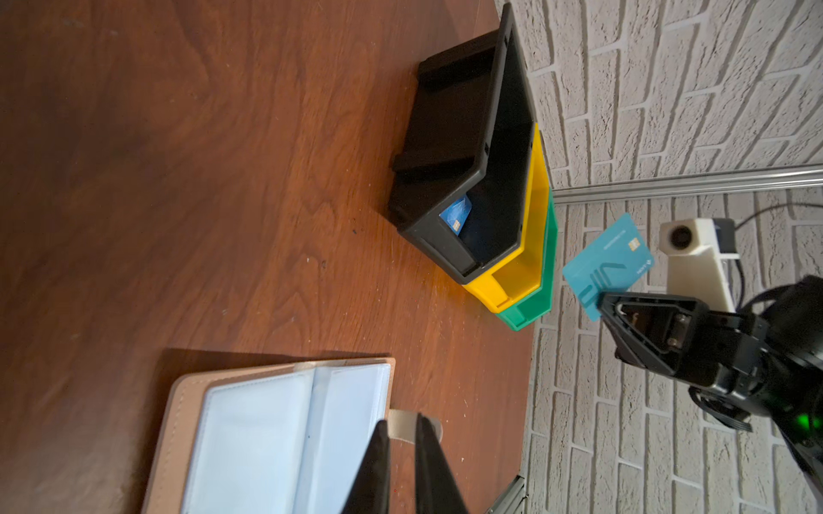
The yellow bin seen at x=518, y=282 on the left side of the tool?
1. Yes 2. No
Answer: 2
